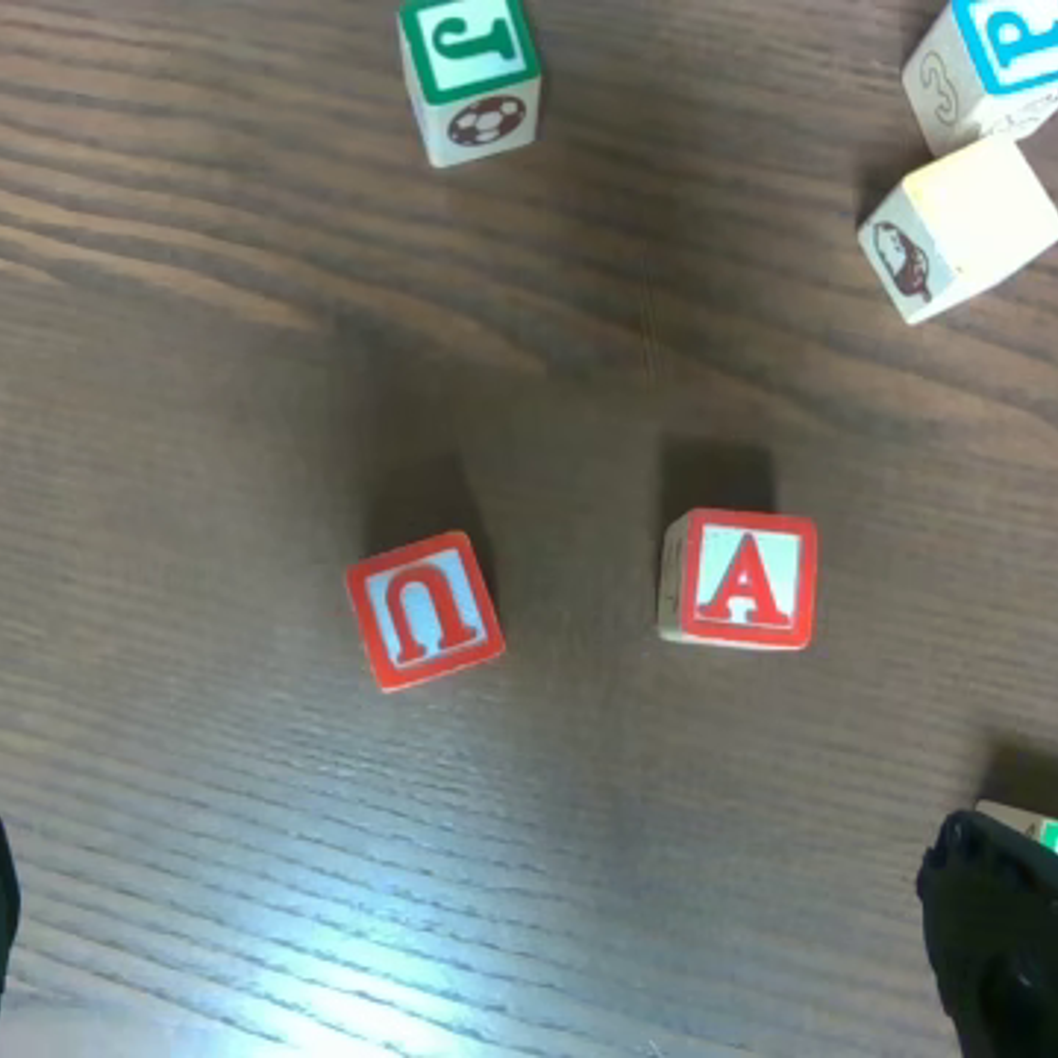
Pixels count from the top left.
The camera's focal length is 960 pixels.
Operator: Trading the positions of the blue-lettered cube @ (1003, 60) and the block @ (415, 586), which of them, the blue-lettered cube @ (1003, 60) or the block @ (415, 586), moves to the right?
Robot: The block.
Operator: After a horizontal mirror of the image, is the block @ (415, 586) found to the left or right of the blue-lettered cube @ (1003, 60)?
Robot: Right.
